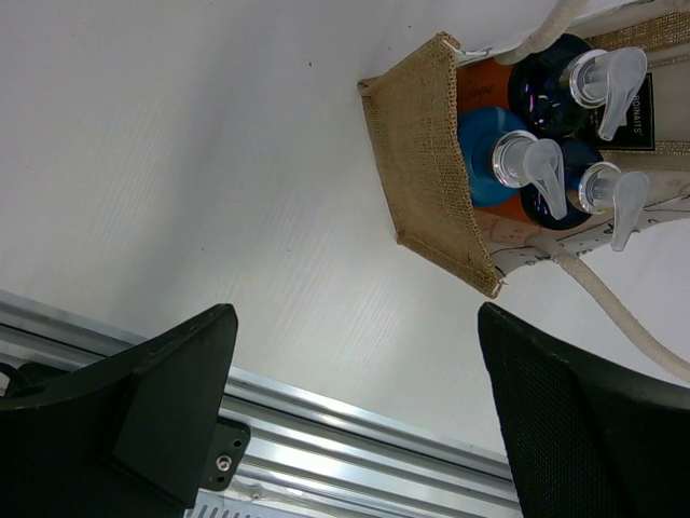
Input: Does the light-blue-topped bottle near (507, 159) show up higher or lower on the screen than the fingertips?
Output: higher
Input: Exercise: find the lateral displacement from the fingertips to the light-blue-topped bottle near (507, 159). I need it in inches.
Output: right 3.0
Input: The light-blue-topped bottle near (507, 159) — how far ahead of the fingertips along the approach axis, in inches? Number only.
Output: 3.5
